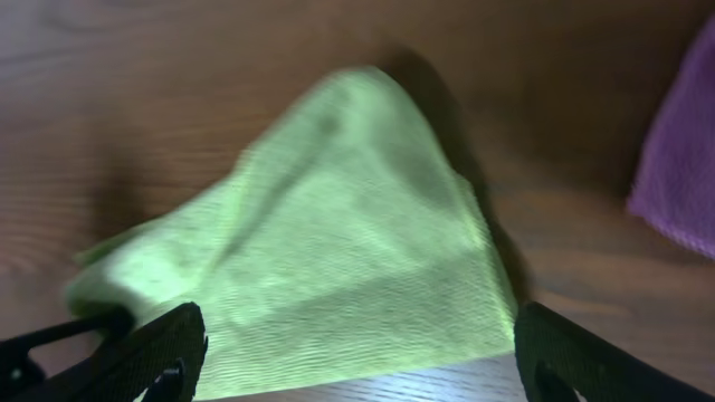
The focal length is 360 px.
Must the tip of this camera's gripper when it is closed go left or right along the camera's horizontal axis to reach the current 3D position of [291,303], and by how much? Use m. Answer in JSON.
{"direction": "left", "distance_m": 0.035}

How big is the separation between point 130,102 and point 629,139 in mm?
331

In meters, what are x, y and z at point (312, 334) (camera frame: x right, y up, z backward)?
(-0.022, -0.070, -0.189)

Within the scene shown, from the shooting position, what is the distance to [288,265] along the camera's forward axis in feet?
0.665

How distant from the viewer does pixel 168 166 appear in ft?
0.877

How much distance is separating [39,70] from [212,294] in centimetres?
32.4

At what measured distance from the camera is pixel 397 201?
0.172 meters

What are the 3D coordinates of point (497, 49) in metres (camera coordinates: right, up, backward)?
(0.066, 0.069, -0.167)

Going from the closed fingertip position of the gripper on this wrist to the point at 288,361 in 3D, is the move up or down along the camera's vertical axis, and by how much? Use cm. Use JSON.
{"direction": "down", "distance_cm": 5.1}

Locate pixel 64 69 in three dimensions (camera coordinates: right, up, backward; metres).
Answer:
(-0.274, 0.123, -0.339)

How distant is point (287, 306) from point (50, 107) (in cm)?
33.1

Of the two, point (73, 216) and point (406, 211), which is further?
point (73, 216)

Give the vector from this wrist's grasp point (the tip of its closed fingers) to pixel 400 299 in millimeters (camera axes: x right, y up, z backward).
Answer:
(22, -12, -74)

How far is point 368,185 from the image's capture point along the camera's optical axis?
0.178 m

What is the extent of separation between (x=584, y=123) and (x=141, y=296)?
0.275 meters

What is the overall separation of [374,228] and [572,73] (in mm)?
110

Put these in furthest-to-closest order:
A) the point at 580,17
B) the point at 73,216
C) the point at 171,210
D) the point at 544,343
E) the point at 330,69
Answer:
the point at 73,216, the point at 171,210, the point at 330,69, the point at 580,17, the point at 544,343

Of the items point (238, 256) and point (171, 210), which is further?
point (171, 210)

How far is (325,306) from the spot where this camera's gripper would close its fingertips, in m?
0.097

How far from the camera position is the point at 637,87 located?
143 mm

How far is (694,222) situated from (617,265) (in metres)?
0.029

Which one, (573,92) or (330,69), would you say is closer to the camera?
(573,92)

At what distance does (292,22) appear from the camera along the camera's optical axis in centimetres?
22.0

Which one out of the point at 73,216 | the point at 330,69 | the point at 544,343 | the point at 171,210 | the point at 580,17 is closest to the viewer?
the point at 544,343

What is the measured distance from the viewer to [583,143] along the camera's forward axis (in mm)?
150

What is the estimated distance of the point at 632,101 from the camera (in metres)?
0.143

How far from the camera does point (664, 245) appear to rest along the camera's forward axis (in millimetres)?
138
